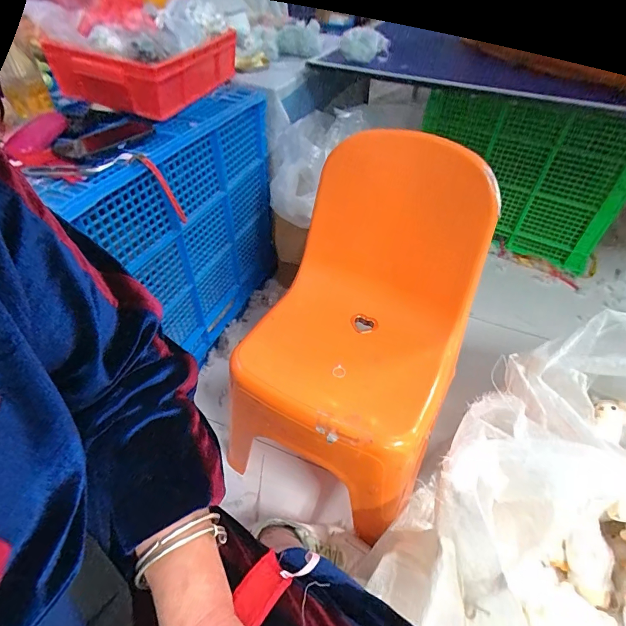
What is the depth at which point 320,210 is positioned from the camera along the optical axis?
0.62 m

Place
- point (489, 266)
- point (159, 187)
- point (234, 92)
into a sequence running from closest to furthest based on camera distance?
point (159, 187)
point (234, 92)
point (489, 266)

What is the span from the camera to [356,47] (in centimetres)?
68.4

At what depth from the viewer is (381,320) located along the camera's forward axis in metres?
0.69

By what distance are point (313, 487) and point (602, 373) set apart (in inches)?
23.30

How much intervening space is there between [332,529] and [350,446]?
258mm

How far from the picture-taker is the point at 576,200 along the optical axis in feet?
3.98

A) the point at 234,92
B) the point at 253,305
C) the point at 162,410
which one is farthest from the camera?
the point at 253,305

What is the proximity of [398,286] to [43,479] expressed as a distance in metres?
0.54

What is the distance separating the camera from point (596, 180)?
111.6 cm

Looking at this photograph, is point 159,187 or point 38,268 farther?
point 159,187

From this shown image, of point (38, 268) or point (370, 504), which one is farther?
point (370, 504)

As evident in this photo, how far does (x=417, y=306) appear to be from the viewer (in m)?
0.65

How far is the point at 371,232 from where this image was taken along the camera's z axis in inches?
23.63

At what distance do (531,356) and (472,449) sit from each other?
0.28 m

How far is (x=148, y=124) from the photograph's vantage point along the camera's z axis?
0.68 metres

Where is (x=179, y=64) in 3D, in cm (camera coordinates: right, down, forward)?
(-24.4, -45.3, 68.8)

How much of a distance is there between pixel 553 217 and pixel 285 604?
1.40m

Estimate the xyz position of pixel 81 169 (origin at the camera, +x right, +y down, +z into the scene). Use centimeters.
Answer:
(-35.3, -22.0, 57.8)

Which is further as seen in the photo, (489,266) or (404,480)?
(489,266)

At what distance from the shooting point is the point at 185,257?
0.78m

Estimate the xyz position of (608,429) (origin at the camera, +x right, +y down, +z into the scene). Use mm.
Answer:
(550, 217, 705)

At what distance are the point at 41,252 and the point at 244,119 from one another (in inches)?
27.64
